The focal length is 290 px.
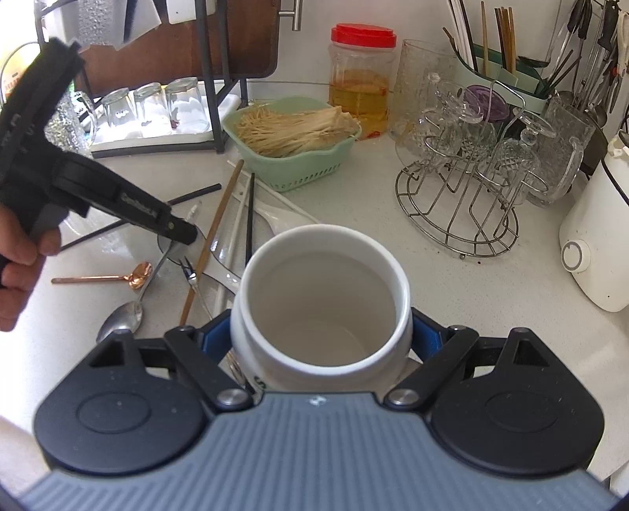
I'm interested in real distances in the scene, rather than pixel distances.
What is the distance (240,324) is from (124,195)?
0.105 m

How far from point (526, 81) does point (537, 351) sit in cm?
46.1

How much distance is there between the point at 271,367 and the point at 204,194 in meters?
0.280

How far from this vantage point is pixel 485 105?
249 millimetres

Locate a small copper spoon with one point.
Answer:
(106, 278)

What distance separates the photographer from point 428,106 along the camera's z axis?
0.339 metres

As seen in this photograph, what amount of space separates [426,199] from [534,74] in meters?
0.318

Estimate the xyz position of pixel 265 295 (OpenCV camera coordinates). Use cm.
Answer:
(-2.3, 2.3, 12.2)

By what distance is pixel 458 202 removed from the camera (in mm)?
329

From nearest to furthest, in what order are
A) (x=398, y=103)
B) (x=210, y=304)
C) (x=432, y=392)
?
(x=432, y=392)
(x=210, y=304)
(x=398, y=103)

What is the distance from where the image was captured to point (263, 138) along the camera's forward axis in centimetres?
31.0

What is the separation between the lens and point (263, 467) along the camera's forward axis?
3.6 cm

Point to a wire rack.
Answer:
(456, 204)

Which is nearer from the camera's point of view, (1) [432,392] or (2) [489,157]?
(1) [432,392]

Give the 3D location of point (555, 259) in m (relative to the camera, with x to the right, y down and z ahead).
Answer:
(0.306, 0.022, 0.283)

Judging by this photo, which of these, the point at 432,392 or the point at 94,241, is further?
the point at 94,241

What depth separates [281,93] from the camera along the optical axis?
0.470m

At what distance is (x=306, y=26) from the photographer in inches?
14.40

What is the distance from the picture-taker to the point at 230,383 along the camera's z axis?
2.38 inches

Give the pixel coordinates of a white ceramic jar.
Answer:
(320,298)
